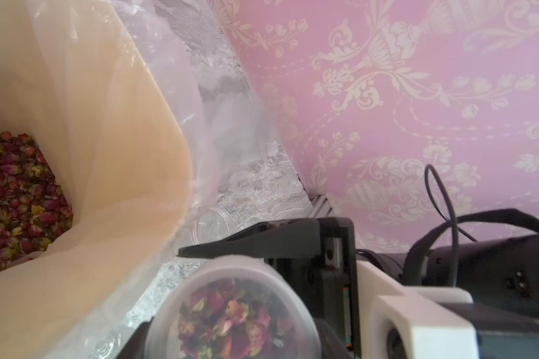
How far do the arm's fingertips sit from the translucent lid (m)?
0.014 meters

